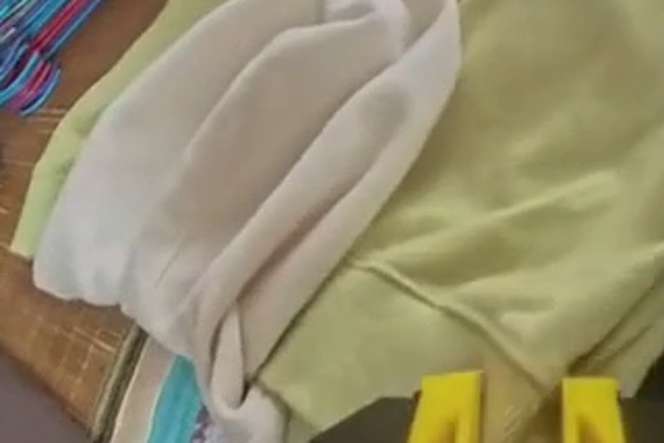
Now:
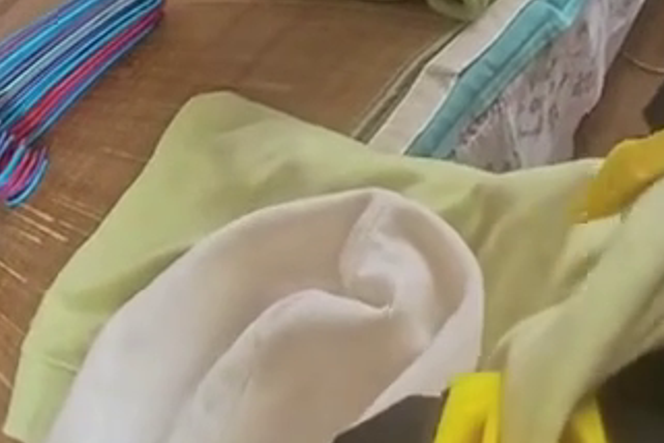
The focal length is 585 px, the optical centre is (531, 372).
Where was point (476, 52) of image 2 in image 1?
out of view
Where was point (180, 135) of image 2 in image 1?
out of view
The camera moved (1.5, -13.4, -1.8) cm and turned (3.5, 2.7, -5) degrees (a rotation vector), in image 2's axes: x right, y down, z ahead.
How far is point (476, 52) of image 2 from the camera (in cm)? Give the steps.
Same point in image 1: out of view, so can't triangulate
Depth by eye ≈ 51.4 cm
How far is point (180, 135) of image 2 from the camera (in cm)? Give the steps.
Same point in image 1: out of view, so can't triangulate
Depth by eye ≈ 44.5 cm
